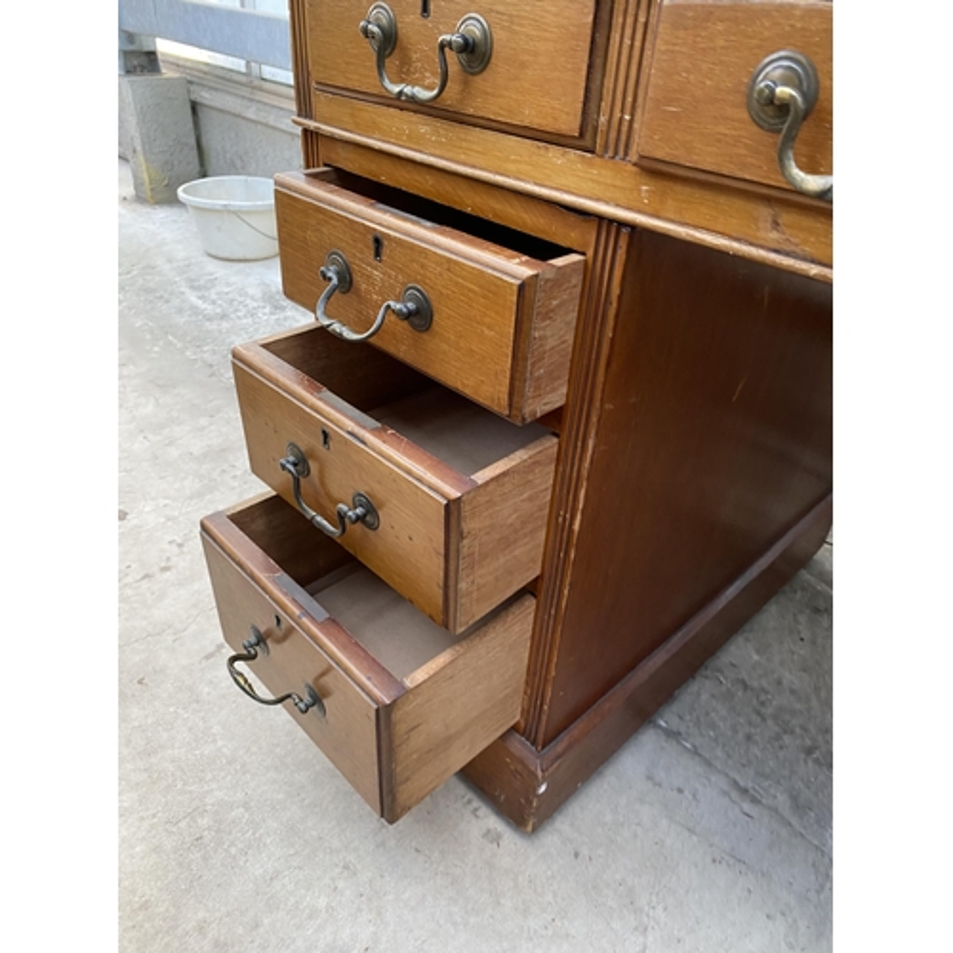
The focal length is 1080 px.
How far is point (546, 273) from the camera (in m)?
0.811
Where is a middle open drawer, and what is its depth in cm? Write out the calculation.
Pixel: (397, 471)
Edge pixels: (233, 349), (538, 574)
Apparent size = √((538 - 233)² + (574 - 349)²) = 379 px
Actual size ≈ 33.4 cm
Distance from the camera = focal length × actual size / apparent size = 1080 × 33.4 / 379 = 95.2 cm
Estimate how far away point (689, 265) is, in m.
0.893
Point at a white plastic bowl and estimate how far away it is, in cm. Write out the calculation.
Pixel: (233, 216)
Edge pixels: (189, 182), (277, 250)
Apparent size = √((277 - 189)² + (250 - 182)²) = 111 px
Actual size ≈ 28.2 cm
Distance from the camera = focal length × actual size / apparent size = 1080 × 28.2 / 111 = 274.4 cm
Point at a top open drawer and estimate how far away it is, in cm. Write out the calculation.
Pixel: (454, 281)
Edge pixels: (275, 201), (568, 361)
Apparent size = √((568 - 275)² + (361 - 201)²) = 334 px
Actual size ≈ 27.1 cm
Distance from the camera = focal length × actual size / apparent size = 1080 × 27.1 / 334 = 87.6 cm
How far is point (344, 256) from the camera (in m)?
0.944
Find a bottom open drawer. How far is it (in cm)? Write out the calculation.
Pixel: (363, 654)
Edge pixels: (202, 532), (485, 746)
Apparent size = √((485 - 202)² + (746 - 532)²) = 355 px
Actual size ≈ 33.3 cm
Distance from the camera = focal length × actual size / apparent size = 1080 × 33.3 / 355 = 101.3 cm
